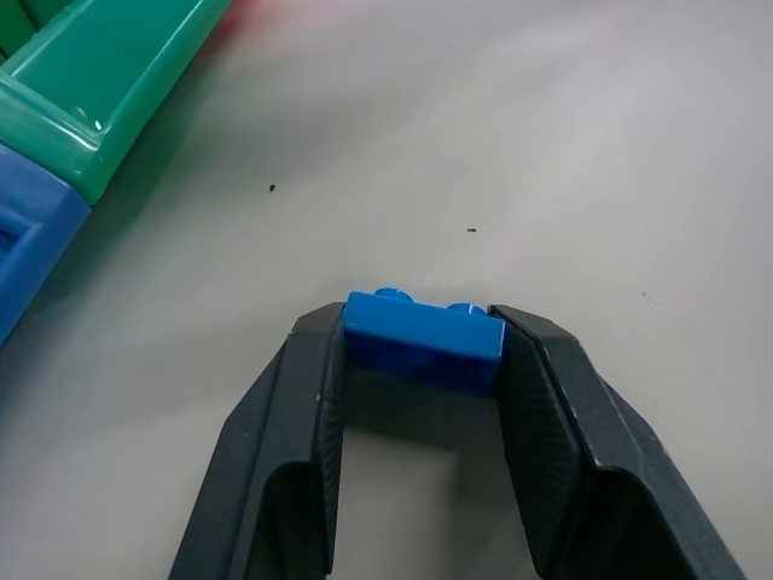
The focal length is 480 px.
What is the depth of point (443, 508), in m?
0.09
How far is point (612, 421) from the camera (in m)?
0.06
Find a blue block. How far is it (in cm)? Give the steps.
Pixel: (399, 337)
Endpoints: (343, 321), (501, 356)
Apparent size = sqrt((501 - 343)^2 + (356 - 321)^2) = 162 px
True size ≈ 3.2 cm
Distance from the camera = focal length * true size / apparent size = 480 * 3.2 / 162 = 9.5 cm
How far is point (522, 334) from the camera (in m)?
0.09
